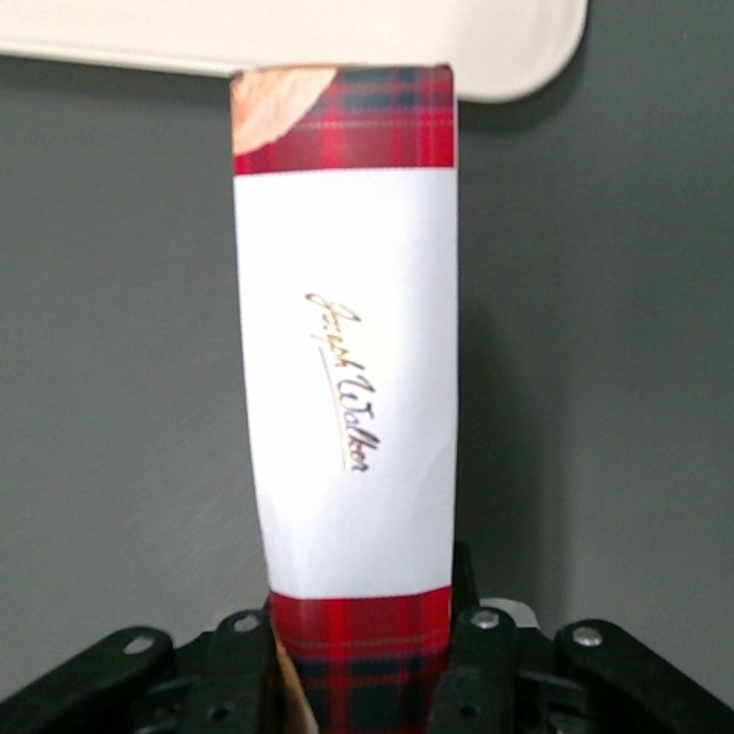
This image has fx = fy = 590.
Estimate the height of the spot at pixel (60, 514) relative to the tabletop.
Approximately 0.0cm
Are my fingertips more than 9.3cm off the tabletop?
No
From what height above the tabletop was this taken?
Approximately 22.9cm
